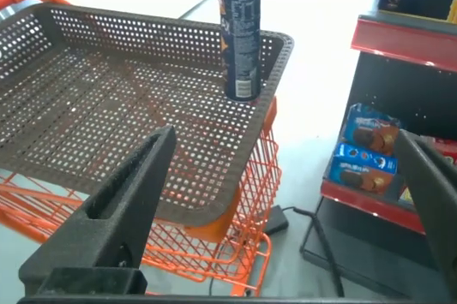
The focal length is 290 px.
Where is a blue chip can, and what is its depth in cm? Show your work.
Location: (246, 76)
Endpoints: (221, 48), (259, 48)
Size in the image = 259 - 221 = 38 px
Actual size ≈ 5.7 cm
Distance = focal length * actual size / size in the image = 290 * 5.7 / 38 = 43.5 cm
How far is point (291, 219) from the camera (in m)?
1.14
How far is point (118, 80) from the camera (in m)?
0.53
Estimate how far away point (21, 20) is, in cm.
52.4
